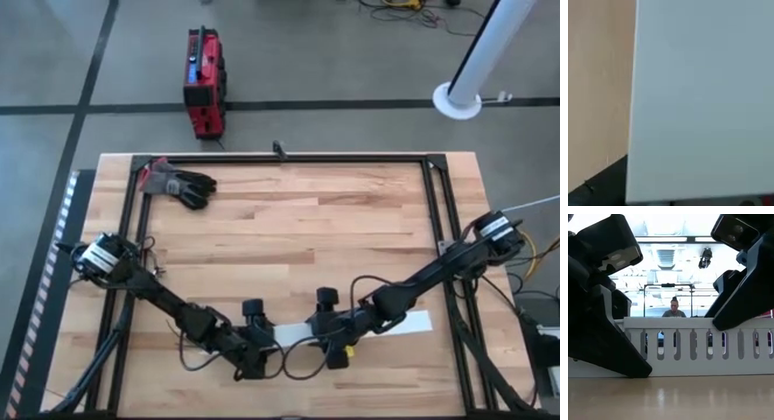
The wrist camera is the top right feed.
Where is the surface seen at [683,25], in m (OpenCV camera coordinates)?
(0.003, -0.018, 0.081)

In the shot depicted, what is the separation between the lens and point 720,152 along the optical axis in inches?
2.68

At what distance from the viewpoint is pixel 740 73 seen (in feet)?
0.244

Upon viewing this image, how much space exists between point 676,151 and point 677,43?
0.081 ft

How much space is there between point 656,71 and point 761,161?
2.9cm

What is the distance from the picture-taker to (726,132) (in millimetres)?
69

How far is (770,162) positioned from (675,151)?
0.060 feet

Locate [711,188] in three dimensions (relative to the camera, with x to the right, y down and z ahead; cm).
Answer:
(0.8, 1.6, 6.6)

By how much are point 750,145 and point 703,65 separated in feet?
0.067

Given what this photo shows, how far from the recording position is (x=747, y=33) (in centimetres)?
7.8

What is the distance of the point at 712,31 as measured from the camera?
0.079m

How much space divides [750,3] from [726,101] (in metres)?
0.026

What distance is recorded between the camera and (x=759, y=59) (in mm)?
75

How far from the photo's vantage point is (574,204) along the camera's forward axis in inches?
2.70

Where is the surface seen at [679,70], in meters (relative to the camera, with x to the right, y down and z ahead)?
(0.002, -0.007, 0.076)

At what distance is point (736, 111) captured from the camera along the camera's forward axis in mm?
71

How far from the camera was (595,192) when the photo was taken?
7.3 centimetres
